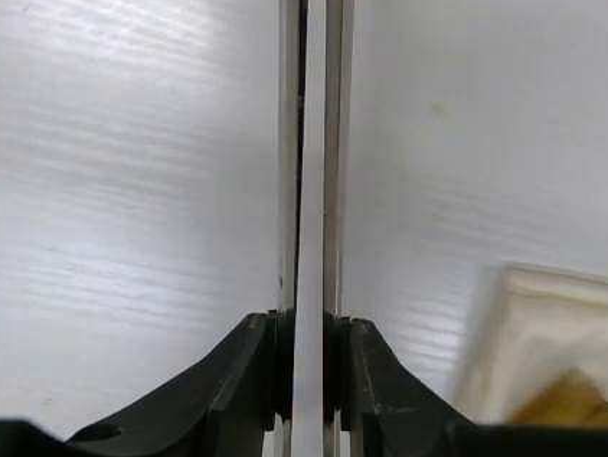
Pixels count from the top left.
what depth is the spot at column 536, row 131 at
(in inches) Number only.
7.3
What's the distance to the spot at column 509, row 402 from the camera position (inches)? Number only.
7.9
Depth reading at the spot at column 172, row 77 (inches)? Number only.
6.8
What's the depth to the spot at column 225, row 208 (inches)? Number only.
7.3
